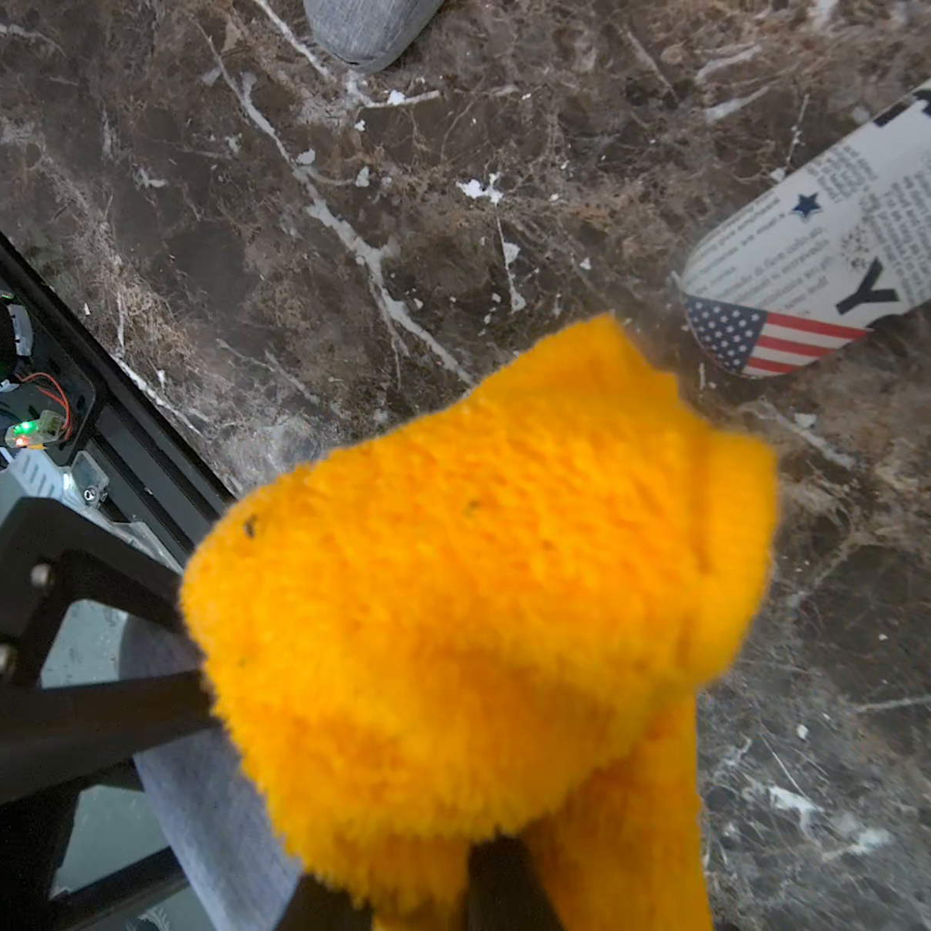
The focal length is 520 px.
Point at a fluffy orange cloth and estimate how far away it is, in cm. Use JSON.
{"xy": [468, 609], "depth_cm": 6.8}
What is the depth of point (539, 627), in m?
0.07
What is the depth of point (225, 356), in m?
0.33
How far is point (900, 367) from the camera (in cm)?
20.3
